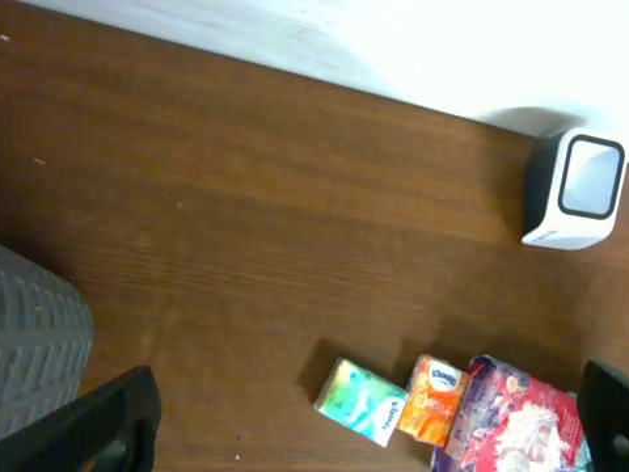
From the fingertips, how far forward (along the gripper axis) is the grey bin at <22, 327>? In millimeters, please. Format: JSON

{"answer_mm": 102}

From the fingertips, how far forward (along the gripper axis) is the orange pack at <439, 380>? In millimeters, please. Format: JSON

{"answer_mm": 246}

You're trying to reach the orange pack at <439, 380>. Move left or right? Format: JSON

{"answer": "right"}

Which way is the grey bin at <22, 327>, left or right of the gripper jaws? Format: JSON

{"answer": "left"}

